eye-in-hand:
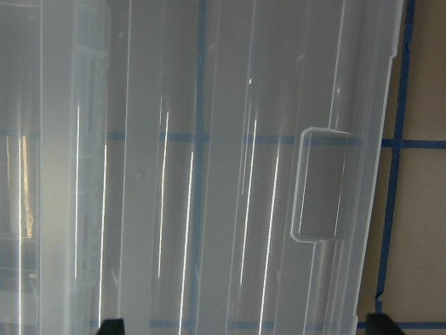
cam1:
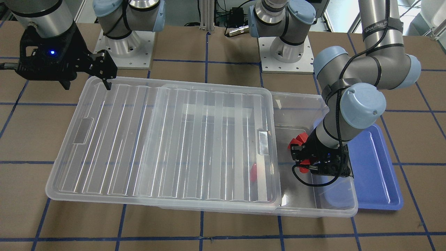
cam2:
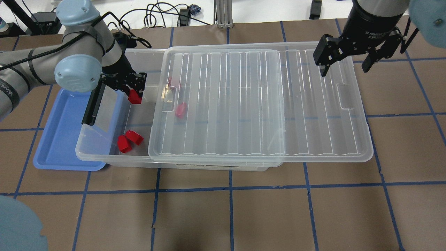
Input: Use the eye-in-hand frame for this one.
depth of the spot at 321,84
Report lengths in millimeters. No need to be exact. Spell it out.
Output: Four hundred sixty-nine millimetres.
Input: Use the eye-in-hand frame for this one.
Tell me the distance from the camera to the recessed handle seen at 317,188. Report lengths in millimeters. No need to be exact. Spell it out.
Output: Four hundred eighty-seven millimetres.
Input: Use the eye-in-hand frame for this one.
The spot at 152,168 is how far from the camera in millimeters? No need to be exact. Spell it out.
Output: Four hundred seventy-one millimetres.
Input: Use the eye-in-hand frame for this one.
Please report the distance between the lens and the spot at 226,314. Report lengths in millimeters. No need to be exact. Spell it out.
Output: Five hundred three millimetres.
